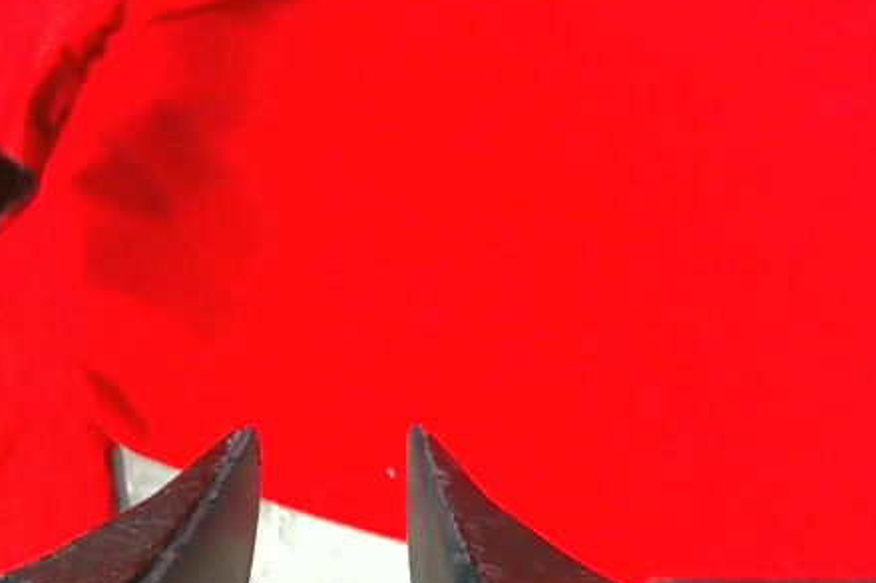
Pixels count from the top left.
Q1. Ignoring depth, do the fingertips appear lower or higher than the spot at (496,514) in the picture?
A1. higher

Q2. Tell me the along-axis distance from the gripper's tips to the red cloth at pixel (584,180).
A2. 138 mm

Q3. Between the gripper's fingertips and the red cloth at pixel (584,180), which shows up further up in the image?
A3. the red cloth at pixel (584,180)

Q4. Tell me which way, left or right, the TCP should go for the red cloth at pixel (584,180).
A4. right

